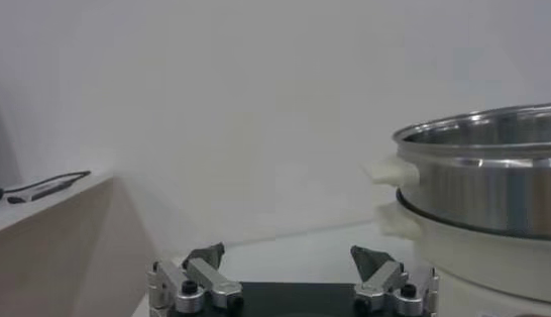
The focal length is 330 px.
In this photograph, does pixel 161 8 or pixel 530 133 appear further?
pixel 161 8

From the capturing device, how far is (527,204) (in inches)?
9.75

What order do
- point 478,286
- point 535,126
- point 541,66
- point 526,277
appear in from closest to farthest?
1. point 526,277
2. point 478,286
3. point 535,126
4. point 541,66

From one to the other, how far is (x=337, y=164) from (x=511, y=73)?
37.8 centimetres

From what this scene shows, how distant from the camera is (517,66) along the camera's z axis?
2.102 feet

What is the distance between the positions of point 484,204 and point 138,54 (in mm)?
631

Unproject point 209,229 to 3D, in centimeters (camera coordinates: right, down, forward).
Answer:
(-14.3, 15.4, 71.3)

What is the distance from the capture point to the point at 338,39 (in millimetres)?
642

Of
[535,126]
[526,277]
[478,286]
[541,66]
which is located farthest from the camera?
[541,66]

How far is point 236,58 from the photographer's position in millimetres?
651

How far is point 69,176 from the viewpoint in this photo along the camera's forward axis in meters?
0.610

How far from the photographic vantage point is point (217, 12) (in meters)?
0.638

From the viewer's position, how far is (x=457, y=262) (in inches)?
12.18

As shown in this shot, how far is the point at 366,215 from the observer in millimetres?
701

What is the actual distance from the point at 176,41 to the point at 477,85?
0.595 m

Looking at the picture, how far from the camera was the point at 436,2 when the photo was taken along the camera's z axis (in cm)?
62.7

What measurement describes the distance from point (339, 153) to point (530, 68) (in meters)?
0.400

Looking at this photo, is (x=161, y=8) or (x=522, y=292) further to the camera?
(x=161, y=8)

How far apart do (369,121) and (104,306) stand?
722 millimetres

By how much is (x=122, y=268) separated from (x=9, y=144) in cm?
34.9

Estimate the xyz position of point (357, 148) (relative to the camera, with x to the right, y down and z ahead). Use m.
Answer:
(0.167, -0.019, 0.677)

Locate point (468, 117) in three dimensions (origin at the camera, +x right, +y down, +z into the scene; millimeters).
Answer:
(273, -57, 467)

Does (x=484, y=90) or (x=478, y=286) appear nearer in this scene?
(x=478, y=286)
